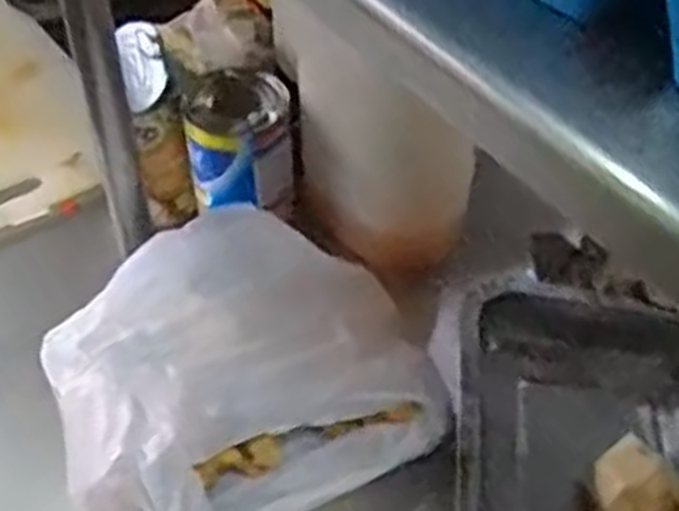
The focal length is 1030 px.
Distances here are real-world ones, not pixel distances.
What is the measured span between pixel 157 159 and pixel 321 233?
12.3 cm

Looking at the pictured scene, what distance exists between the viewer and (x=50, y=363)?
1.973ft

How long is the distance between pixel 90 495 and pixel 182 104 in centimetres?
27.7

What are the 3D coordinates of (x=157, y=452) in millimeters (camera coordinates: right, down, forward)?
(-93, 101, 529)

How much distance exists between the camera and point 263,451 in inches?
23.35

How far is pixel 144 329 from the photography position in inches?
22.91

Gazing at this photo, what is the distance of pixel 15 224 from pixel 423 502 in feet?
1.225

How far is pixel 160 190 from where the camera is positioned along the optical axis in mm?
727

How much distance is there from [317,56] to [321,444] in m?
0.245

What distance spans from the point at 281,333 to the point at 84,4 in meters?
0.207

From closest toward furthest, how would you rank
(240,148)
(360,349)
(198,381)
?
(198,381) < (360,349) < (240,148)

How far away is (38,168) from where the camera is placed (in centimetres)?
78.1

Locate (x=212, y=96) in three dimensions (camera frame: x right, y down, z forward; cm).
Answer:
(-8.5, -10.6, 69.5)

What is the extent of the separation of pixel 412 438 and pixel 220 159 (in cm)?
23.0

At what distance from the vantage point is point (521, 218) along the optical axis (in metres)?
0.718

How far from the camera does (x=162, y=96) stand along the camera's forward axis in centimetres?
68.6

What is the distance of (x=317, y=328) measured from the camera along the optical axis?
603 mm

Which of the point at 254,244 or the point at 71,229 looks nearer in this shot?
the point at 254,244

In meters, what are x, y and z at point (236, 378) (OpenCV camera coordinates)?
(-0.056, 0.066, 0.560)

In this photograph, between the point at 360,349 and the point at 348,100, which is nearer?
the point at 360,349

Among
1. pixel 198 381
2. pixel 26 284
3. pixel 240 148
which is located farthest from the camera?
pixel 26 284

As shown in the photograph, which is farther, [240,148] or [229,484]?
[240,148]

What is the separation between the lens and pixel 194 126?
67.4cm
